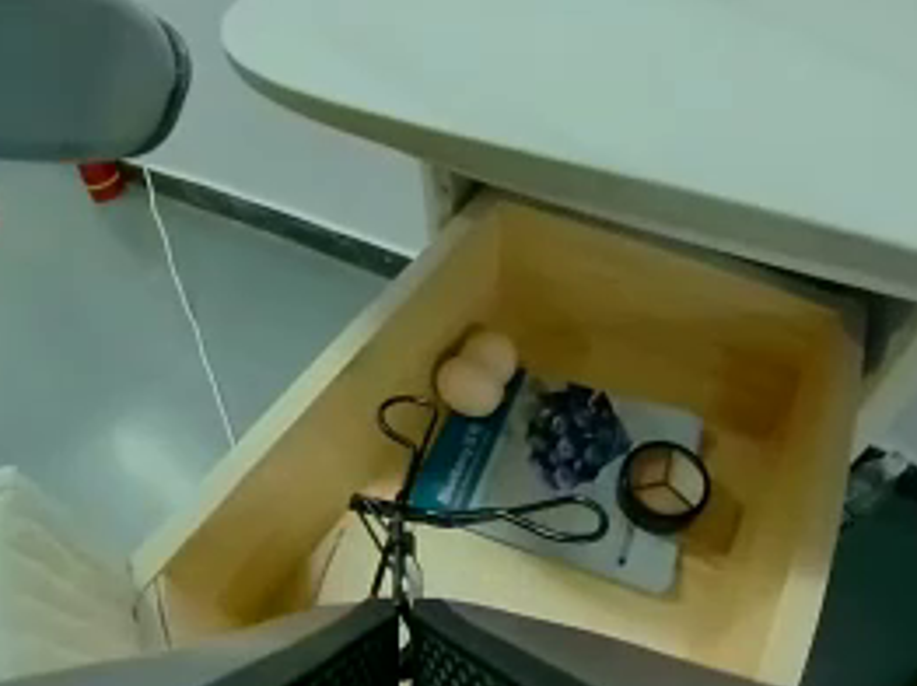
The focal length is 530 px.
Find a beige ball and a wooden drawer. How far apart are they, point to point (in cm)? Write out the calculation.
Beige ball: at (474, 376), depth ~ 31.3 cm
Wooden drawer: at (292, 421), depth ~ 22.1 cm
Gap across the image ~ 8.8 cm
Depth gap = 31.3 - 22.1 = 9.2 cm
Distance = sqrt(gap across the image**2 + depth gap**2) = sqrt(8.8**2 + 9.2**2) = 12.7 cm
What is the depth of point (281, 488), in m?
0.230
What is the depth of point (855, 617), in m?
0.654
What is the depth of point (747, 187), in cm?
8.4
